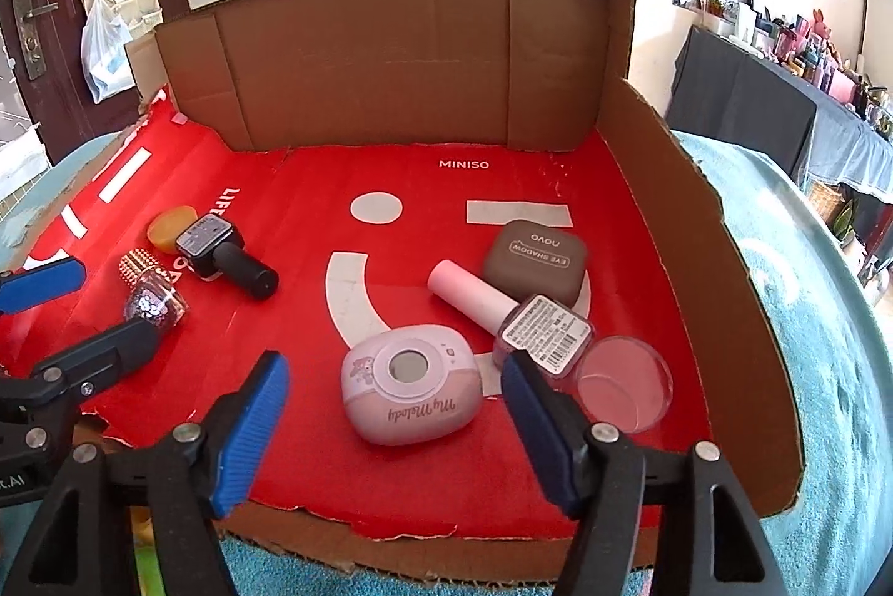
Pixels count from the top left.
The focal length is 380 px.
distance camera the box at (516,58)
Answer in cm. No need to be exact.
22
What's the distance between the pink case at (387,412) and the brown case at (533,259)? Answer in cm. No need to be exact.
10
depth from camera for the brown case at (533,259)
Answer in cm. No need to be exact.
17
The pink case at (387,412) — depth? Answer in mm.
122
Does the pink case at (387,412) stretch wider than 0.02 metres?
Yes
